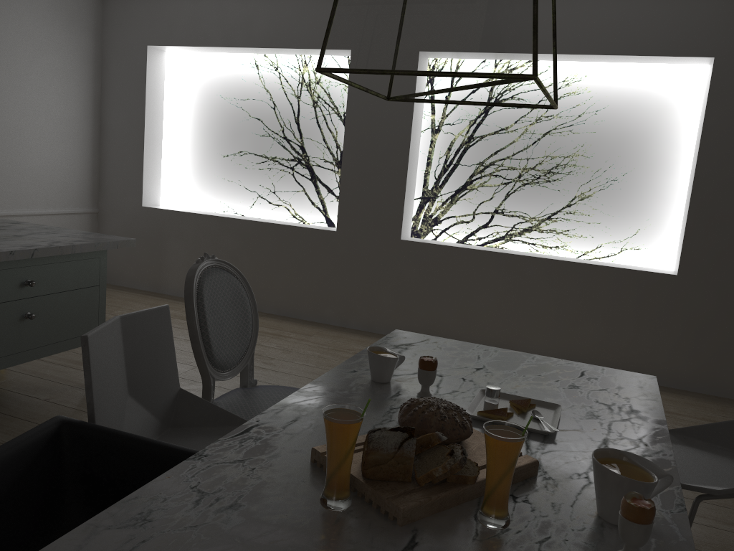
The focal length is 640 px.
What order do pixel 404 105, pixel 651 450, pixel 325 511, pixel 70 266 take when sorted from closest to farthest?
pixel 325 511 < pixel 651 450 < pixel 70 266 < pixel 404 105

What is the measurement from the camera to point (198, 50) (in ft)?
16.4

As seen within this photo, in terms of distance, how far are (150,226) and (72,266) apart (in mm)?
2470

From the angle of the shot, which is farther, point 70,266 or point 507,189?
point 507,189

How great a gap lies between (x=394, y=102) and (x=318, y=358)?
1.81m

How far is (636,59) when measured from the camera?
3.85 metres

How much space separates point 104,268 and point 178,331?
4.08 ft

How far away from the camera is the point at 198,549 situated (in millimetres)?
911

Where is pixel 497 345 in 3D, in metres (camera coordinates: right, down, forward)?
(0.88, 0.47, 4.26)

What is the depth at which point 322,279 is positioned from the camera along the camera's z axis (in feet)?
15.3

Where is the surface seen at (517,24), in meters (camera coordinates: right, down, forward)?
(0.19, -0.31, 0.80)

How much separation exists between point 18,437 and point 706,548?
2102mm

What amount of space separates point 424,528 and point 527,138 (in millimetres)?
3809

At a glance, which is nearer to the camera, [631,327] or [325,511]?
[325,511]

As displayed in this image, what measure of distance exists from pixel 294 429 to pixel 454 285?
10.1 ft

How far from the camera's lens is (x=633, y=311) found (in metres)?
3.93

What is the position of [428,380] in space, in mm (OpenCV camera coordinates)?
(155, 265, 1604)

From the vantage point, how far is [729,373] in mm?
3781

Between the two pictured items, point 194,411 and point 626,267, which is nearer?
point 194,411

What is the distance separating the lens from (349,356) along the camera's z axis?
3916mm

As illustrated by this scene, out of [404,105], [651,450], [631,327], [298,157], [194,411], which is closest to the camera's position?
[651,450]

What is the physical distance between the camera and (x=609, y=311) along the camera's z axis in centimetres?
398

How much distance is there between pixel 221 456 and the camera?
1199 mm
